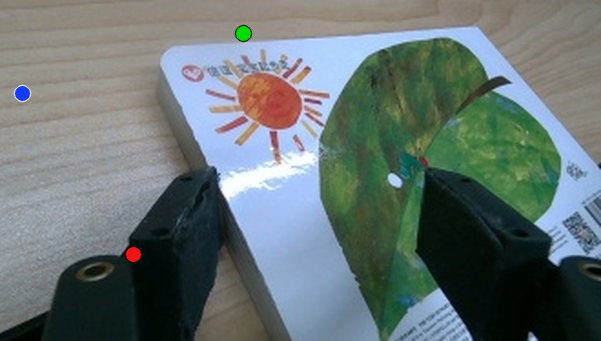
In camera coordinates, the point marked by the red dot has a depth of 6cm.
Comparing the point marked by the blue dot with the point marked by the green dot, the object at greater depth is the point marked by the green dot.
